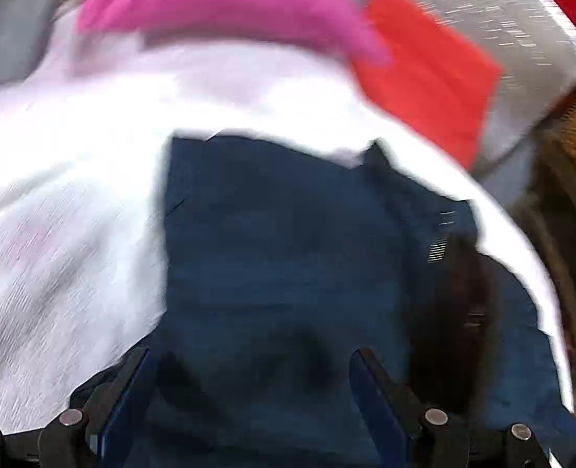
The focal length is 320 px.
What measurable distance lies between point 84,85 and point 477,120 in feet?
2.73

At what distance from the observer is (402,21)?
2.027 feet

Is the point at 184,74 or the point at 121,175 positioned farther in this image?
the point at 184,74

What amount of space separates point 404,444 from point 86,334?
0.521 feet

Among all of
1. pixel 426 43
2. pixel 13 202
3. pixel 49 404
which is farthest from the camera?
pixel 426 43

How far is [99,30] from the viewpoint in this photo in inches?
8.21

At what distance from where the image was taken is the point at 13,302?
4.99 inches

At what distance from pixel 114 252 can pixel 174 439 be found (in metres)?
0.12

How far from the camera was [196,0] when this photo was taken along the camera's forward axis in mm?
237

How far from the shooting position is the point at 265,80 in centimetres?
37.9

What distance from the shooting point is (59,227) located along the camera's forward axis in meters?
0.17

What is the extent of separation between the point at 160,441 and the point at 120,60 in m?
0.40

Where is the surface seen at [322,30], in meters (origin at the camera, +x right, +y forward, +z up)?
(0.048, 0.334, 0.249)

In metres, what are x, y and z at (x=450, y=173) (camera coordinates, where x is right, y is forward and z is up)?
(0.323, 0.572, 0.125)

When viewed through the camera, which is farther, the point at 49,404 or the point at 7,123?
the point at 7,123

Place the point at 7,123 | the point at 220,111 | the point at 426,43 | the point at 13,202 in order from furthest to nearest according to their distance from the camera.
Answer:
the point at 426,43, the point at 220,111, the point at 7,123, the point at 13,202

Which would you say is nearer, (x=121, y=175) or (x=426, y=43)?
(x=121, y=175)

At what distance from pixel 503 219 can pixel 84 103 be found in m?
0.82

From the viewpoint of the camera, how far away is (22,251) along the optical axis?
14.6cm

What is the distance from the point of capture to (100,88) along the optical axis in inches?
11.29

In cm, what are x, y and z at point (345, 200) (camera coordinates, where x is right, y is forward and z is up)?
(5.0, 27.5, 3.0)

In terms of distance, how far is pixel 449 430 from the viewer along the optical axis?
0.206 ft

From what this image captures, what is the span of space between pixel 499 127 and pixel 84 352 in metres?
1.10
